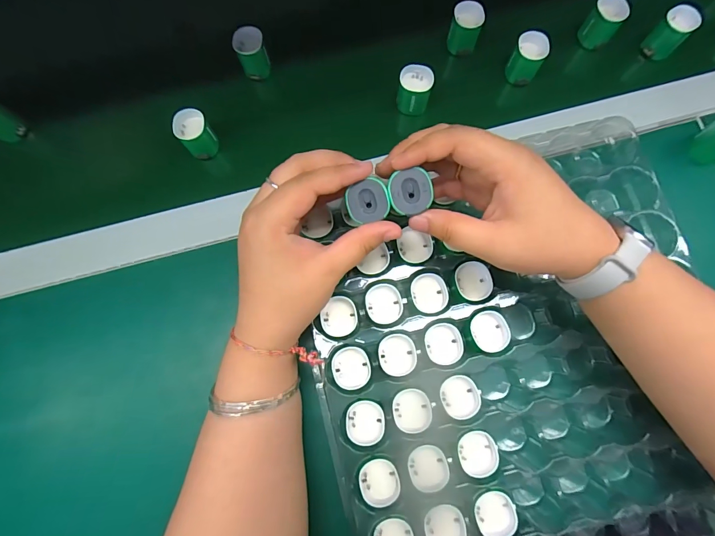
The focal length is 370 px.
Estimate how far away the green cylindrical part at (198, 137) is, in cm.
34.4
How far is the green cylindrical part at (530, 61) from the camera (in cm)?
35.5
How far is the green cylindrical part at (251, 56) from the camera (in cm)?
35.8
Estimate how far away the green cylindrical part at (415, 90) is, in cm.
35.5
